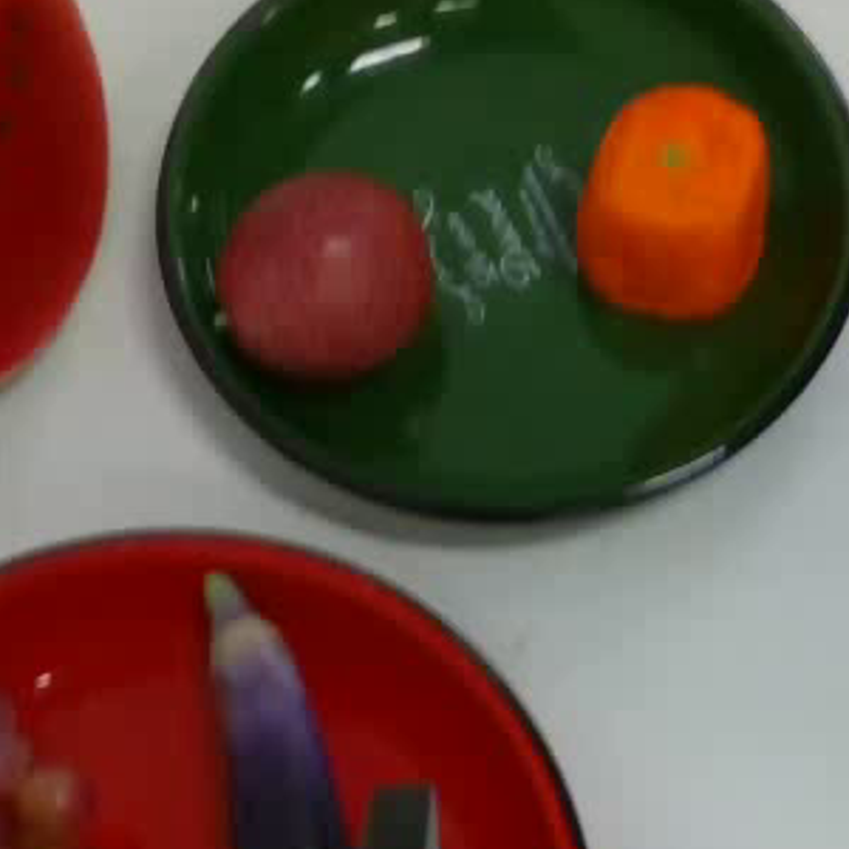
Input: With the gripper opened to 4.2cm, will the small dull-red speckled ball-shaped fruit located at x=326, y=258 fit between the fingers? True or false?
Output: False
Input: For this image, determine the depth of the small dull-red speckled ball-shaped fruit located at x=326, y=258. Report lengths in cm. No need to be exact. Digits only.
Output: 50
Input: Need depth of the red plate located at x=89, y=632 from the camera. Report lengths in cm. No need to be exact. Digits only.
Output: 51
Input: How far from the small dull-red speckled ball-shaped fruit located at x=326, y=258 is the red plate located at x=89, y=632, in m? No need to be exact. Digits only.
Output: 0.13
